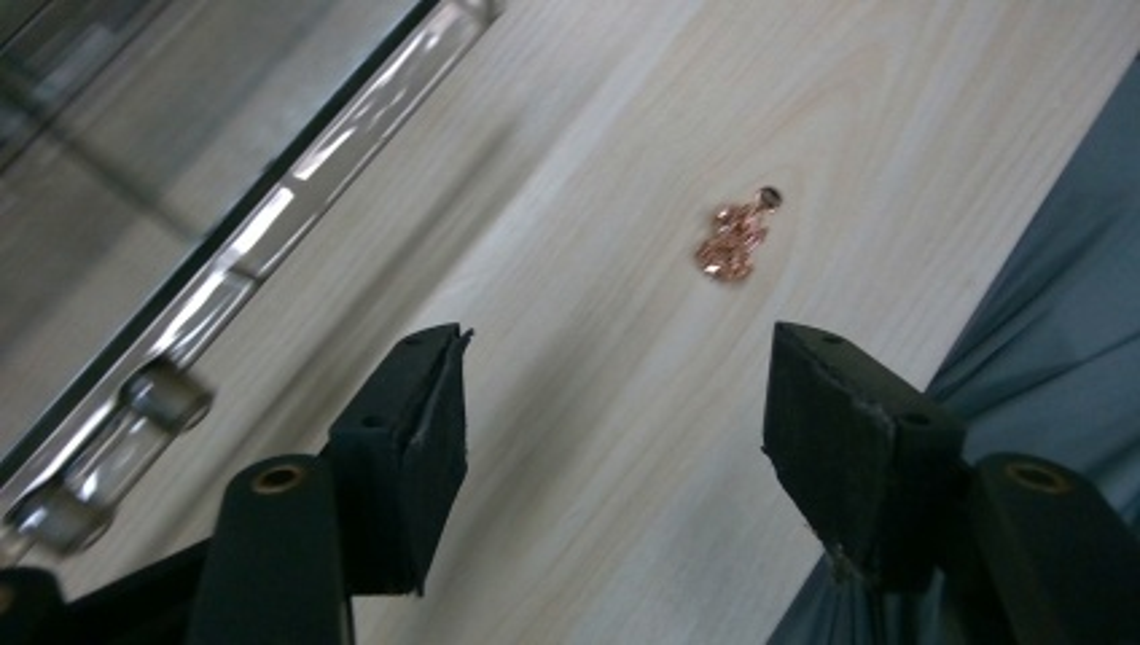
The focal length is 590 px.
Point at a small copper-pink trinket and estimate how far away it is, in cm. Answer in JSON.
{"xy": [735, 237], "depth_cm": 15.8}
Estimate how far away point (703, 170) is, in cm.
16.0
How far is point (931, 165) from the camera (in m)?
0.17
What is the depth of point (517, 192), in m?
0.15
